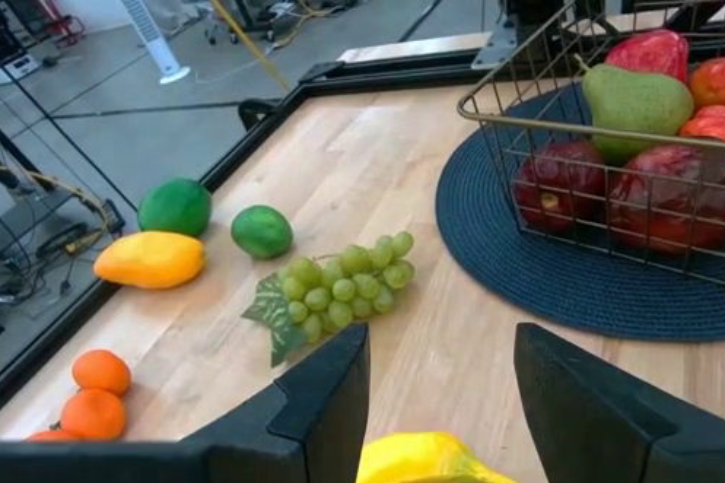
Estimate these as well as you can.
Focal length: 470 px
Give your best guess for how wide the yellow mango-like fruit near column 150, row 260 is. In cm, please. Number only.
5.9
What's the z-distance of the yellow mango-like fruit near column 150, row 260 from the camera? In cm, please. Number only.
46.3
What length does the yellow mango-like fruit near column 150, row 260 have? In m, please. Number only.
0.113
